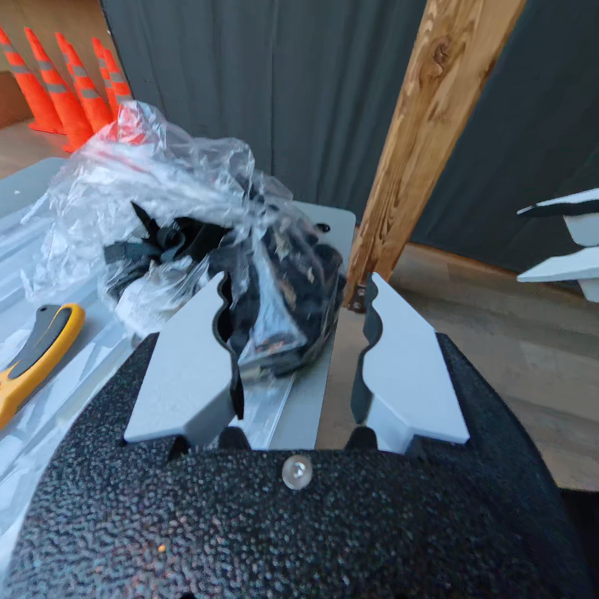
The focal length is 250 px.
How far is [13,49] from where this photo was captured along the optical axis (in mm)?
2119

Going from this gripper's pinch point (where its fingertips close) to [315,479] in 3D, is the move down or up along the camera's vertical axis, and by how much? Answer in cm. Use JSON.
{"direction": "down", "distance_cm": 5.0}

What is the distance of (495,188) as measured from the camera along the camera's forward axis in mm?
1306

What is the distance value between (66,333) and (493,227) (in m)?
1.84

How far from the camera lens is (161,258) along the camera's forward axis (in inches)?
11.77

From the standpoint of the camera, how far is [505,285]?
153.9 cm

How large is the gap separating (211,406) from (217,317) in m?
0.04

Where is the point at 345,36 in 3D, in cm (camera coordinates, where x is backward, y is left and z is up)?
(-116.5, -21.5, 121.7)

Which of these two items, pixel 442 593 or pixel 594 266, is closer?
pixel 442 593

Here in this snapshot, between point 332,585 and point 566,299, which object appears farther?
point 566,299

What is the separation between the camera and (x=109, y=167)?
9.62 inches

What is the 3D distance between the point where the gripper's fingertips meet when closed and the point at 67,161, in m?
0.31

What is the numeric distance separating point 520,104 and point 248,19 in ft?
4.33

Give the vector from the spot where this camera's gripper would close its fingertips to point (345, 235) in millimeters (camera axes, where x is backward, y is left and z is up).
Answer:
(-335, -89, 109)

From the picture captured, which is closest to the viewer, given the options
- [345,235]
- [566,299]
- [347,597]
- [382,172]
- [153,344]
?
[347,597]

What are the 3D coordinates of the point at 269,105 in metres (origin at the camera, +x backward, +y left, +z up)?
(-1.459, 0.175, 1.124)

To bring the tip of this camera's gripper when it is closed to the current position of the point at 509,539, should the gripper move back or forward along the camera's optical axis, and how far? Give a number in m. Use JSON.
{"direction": "back", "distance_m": 0.109}

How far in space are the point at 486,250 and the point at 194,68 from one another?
203.3 centimetres

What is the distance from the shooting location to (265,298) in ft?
0.85

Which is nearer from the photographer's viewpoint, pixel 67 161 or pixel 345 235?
pixel 67 161

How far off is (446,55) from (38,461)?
987mm

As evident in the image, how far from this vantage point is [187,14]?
129.1 centimetres

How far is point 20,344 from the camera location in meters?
0.31

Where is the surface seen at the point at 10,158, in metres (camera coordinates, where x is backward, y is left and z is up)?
(-2.110, 2.424, 1.180)

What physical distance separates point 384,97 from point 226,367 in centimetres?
164.3

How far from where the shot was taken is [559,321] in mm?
1392

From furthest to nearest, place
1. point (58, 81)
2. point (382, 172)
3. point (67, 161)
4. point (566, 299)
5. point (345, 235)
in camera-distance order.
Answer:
point (58, 81) → point (566, 299) → point (382, 172) → point (345, 235) → point (67, 161)
